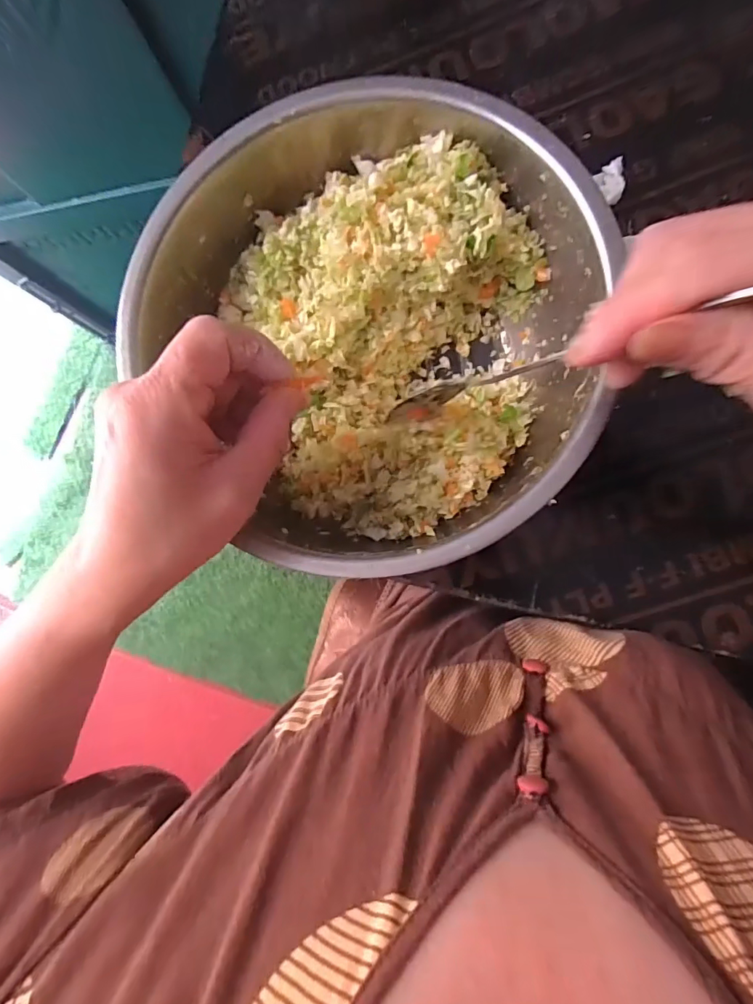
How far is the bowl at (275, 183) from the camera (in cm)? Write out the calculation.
Edges: (121, 287), (611, 287)
Real size: about 28.2 cm
Size in the image = 611 - 121 = 490 px
Focal length: about 490 px
Depth = focal length * real size / size in the image = 490 * 28.2 / 490 = 28.2 cm
